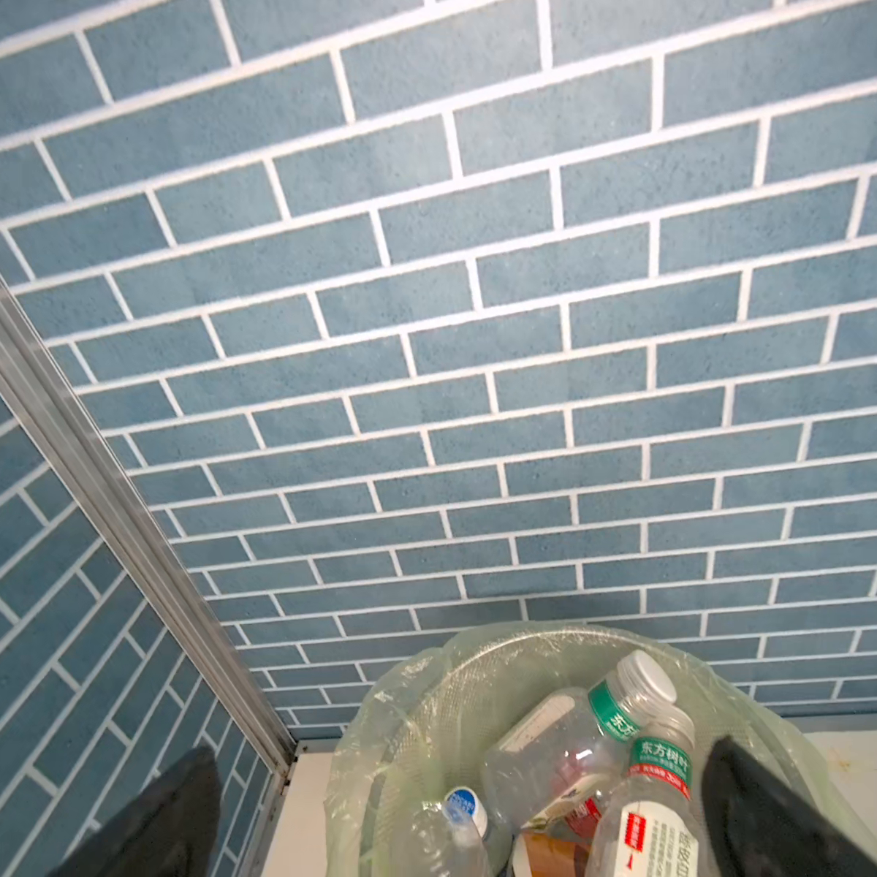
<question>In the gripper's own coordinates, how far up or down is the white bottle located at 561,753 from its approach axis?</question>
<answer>down 24.6 centimeters</answer>
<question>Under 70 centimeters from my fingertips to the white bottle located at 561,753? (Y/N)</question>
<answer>Y</answer>
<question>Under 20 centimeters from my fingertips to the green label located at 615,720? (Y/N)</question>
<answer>N</answer>
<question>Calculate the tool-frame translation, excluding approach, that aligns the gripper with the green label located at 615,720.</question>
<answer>right 11.9 centimeters; down 22.1 centimeters</answer>
